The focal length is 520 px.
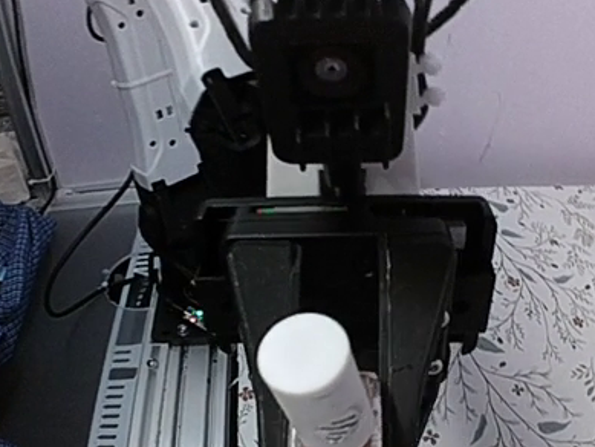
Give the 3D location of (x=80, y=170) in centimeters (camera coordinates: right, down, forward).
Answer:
(-32.6, -8.2, 73.8)

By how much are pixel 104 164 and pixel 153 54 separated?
0.362m

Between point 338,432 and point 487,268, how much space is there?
0.318 feet

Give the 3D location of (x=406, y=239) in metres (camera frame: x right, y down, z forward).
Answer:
(0.031, 0.004, 0.146)

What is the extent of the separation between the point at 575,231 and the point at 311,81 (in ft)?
2.098

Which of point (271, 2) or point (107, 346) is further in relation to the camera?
point (107, 346)

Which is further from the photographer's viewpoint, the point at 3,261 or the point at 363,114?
the point at 3,261

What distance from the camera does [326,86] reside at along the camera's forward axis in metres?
0.118

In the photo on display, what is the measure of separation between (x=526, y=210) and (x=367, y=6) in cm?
65.0

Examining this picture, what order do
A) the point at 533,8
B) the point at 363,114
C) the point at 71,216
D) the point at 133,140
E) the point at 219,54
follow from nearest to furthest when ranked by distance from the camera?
the point at 363,114 → the point at 219,54 → the point at 133,140 → the point at 533,8 → the point at 71,216

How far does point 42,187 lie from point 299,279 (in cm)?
70.1

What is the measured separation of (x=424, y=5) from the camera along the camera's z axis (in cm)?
12.6

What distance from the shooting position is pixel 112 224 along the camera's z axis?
0.676m

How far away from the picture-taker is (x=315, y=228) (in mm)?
156

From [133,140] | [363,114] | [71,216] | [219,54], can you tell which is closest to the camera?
[363,114]

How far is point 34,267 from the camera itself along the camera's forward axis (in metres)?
0.562

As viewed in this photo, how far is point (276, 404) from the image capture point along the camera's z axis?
0.395ft

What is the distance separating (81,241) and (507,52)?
24.82 inches

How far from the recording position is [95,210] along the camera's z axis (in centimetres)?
70.2

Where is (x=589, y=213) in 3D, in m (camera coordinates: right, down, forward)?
(0.417, -0.020, 0.667)

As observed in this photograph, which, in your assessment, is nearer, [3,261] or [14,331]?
[14,331]

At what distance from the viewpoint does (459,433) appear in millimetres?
418

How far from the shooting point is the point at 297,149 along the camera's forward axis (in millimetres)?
135
